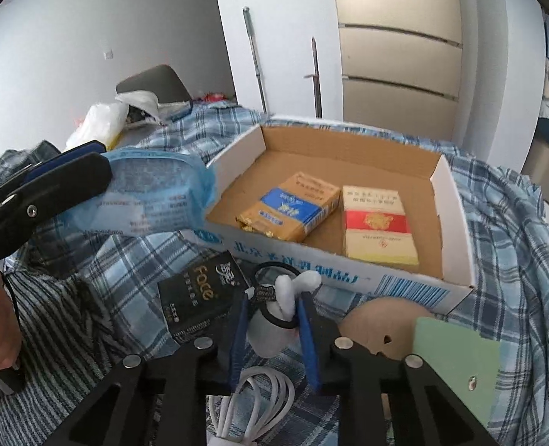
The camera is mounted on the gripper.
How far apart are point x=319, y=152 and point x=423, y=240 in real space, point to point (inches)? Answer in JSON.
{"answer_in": 6.6}
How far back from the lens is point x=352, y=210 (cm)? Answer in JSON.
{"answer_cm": 18.8}
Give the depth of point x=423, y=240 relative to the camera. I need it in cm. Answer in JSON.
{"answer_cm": 18.5}
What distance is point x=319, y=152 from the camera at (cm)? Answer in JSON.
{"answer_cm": 29.1}
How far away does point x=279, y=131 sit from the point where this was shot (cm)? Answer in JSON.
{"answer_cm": 29.5}
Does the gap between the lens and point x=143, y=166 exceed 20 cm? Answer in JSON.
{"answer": false}
